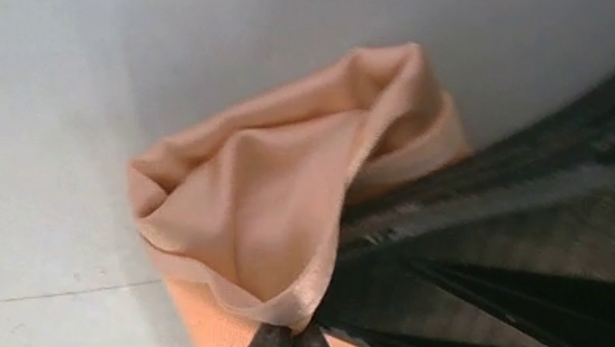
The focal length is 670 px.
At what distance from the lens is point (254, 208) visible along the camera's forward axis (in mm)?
151

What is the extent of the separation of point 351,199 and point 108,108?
0.061 meters

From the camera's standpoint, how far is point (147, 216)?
157 mm

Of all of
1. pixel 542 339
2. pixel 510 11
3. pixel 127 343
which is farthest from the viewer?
pixel 127 343

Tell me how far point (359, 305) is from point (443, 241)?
0.082 feet

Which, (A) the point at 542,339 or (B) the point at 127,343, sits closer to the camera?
(A) the point at 542,339

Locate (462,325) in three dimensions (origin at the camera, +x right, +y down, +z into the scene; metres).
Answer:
(0.033, 0.032, 0.139)

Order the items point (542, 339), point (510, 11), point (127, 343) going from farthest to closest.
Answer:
point (127, 343) > point (510, 11) > point (542, 339)

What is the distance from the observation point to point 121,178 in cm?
16.7

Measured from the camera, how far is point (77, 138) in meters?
0.162

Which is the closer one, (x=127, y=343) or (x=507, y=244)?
(x=507, y=244)

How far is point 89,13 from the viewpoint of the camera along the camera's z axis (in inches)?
5.92

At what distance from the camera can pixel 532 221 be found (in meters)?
0.126

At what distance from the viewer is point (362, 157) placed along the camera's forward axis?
5.82 inches

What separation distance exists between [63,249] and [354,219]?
8.1 cm

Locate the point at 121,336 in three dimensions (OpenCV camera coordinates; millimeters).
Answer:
(-53, 47, 187)

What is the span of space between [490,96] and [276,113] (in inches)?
2.00

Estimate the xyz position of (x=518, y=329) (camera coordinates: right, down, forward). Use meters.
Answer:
(0.042, 0.031, 0.132)

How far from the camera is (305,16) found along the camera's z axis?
6.02 inches

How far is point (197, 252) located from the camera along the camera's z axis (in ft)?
0.498

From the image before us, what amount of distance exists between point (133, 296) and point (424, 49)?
0.100 metres

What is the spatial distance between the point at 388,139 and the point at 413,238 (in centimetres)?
2.6

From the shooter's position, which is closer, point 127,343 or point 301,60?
point 301,60
